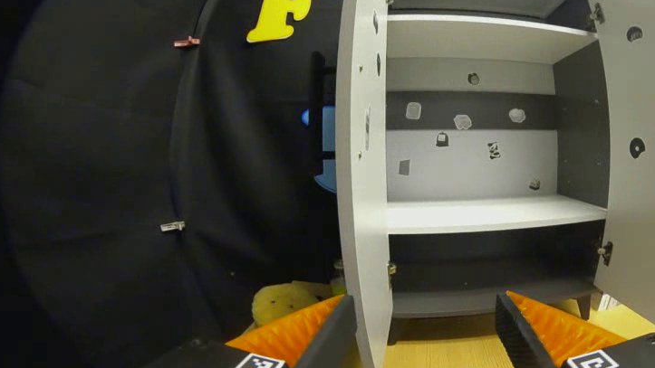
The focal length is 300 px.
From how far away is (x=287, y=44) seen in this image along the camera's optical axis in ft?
2.96

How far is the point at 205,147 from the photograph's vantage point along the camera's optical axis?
3.217 feet

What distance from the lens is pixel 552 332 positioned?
0.265 ft

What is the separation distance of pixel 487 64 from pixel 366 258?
70.3 cm

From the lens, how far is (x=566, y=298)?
39.6 centimetres

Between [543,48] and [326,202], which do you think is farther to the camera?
[326,202]

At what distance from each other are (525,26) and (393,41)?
0.32 metres

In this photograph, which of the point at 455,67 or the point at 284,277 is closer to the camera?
the point at 455,67

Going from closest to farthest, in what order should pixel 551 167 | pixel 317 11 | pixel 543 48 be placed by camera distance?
1. pixel 543 48
2. pixel 551 167
3. pixel 317 11

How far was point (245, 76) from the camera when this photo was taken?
93.9cm

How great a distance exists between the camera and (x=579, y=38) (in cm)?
37.8

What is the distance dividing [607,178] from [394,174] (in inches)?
21.12

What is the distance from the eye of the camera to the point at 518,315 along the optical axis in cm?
10.3

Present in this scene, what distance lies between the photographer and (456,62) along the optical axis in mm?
679

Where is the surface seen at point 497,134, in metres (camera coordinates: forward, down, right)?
(0.664, -0.150, 0.448)

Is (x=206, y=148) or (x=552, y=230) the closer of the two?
(x=552, y=230)

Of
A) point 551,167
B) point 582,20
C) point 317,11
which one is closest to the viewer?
point 582,20

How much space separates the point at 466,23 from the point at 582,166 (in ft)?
1.57

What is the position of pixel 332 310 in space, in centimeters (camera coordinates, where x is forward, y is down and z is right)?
(14.6, 7.8, -0.2)

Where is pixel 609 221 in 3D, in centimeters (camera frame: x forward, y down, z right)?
(36.3, 10.4, 53.5)

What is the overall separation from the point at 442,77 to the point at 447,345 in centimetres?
77.2

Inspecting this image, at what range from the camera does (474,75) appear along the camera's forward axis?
66.6cm

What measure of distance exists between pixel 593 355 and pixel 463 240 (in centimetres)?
73.8
